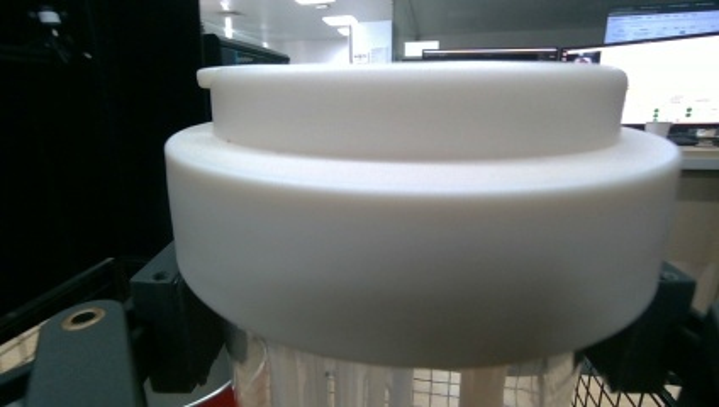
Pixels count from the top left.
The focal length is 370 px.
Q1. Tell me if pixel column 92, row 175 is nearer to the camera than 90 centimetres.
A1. No

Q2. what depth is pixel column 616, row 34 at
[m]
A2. 3.615 metres

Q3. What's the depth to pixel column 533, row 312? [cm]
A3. 4.7 centimetres

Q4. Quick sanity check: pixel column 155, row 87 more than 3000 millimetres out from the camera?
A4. No

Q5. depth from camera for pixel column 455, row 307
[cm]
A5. 4.5 centimetres

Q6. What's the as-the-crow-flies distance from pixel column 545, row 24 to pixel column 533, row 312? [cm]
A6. 488.9 centimetres

